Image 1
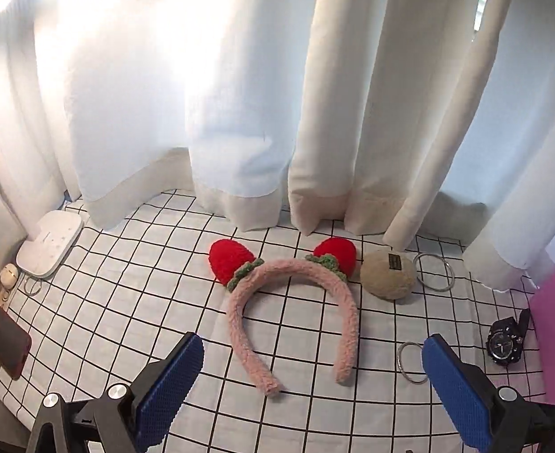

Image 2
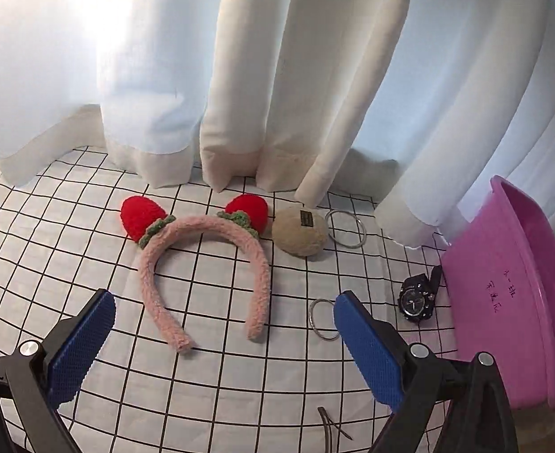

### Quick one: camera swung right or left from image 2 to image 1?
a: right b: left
b

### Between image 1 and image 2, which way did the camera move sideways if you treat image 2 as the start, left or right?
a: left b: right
a

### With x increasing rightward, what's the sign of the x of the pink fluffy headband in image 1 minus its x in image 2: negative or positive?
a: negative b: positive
b

